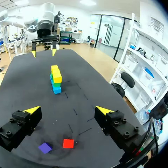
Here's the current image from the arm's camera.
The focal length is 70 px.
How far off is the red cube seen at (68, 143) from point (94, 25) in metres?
~5.31 meters
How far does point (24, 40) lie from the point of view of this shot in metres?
~1.80 meters
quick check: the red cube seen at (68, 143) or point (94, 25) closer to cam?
the red cube seen at (68, 143)
